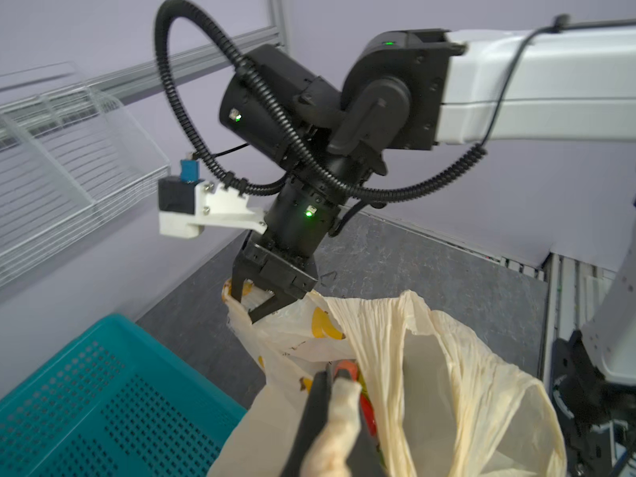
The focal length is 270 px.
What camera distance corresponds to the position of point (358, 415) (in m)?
0.073

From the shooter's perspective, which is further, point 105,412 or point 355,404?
point 105,412

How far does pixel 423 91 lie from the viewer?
0.170 meters

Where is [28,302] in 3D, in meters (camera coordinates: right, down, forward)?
(-0.481, 0.099, 0.465)

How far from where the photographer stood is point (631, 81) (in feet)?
0.450

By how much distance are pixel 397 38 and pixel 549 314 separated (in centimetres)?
58.3

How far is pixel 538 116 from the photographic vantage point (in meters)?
0.160

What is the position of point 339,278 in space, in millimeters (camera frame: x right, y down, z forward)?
(52, 86, 616)

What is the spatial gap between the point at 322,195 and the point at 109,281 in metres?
0.553

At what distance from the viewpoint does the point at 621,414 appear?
0.311 meters

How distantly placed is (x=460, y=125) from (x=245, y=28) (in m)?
0.632

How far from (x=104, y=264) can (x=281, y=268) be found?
505 mm

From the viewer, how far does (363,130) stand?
0.606ft

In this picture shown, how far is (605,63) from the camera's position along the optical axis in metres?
0.137

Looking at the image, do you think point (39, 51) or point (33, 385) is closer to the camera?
point (39, 51)

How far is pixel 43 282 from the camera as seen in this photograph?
1.554ft

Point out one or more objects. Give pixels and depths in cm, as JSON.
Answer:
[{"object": "bunched handle", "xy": [337, 412], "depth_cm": 7.3}]
